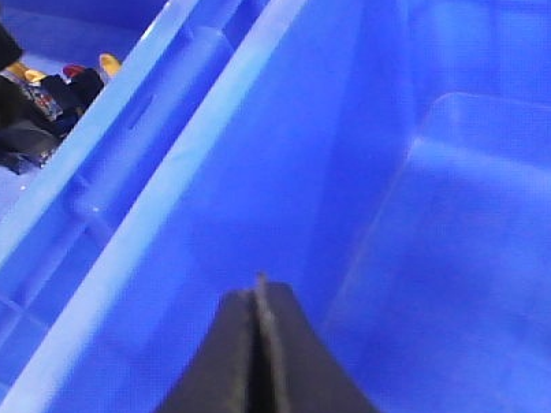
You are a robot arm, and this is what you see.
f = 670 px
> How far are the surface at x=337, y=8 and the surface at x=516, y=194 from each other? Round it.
0.15m
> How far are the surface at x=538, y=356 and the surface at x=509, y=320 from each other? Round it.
0.02m
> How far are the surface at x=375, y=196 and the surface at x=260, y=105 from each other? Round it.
0.13m
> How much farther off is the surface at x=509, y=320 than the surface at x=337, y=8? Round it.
0.04m
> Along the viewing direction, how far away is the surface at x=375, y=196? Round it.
0.37m
